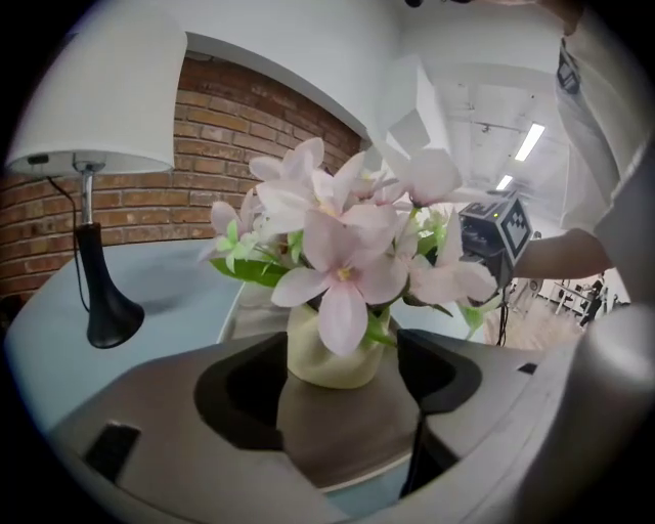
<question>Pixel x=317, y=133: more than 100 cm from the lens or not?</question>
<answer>No</answer>
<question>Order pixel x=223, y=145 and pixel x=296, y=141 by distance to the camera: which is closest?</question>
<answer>Looking at pixel x=223, y=145 and pixel x=296, y=141, what sits nearer the lens is pixel x=223, y=145.</answer>
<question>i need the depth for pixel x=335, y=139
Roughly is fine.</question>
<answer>The distance between the lens and pixel x=335, y=139 is 66 cm.</answer>
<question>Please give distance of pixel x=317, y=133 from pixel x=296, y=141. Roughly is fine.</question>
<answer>The vector from pixel x=317, y=133 to pixel x=296, y=141 has a length of 12 cm.</answer>
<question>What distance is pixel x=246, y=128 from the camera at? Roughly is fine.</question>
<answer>The camera sees pixel x=246, y=128 at a depth of 42 cm.</answer>
